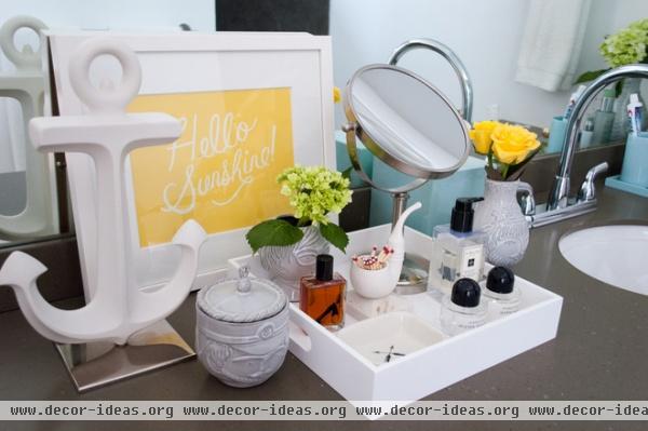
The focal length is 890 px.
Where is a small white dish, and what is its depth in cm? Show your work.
Location: (390, 336)
Edges: (341, 339), (442, 333)
Apparent size = √((442 - 341)² + (339 - 333)²) = 101 px
Actual size ≈ 12.7 cm
Depth = focal length · actual size / apparent size = 890 · 12.7 / 101 = 111.9 cm
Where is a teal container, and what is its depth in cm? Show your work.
Location: (427, 194)
Edges: (372, 205), (484, 183)
Apparent size = √((484 - 372)² + (205 - 183)²) = 114 px
Actual size ≈ 17.6 cm
Depth = focal length · actual size / apparent size = 890 · 17.6 / 114 = 137.4 cm
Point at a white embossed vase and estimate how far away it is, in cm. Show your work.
Location: (502, 224)
Edges: (495, 180), (508, 266)
Apparent size = √((508 - 495)² + (266 - 180)²) = 87 px
Actual size ≈ 12.9 cm
Depth = focal length · actual size / apparent size = 890 · 12.9 / 87 = 132.0 cm
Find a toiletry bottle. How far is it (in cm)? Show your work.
Location: (457, 248)
Edges: (445, 293), (471, 198)
Apparent size = √((471 - 445)² + (293 - 198)²) = 98 px
Actual size ≈ 13.6 cm
Depth = focal length · actual size / apparent size = 890 · 13.6 / 98 = 123.5 cm
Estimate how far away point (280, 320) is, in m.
1.004
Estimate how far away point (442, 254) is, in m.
1.244
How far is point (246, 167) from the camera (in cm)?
123.9
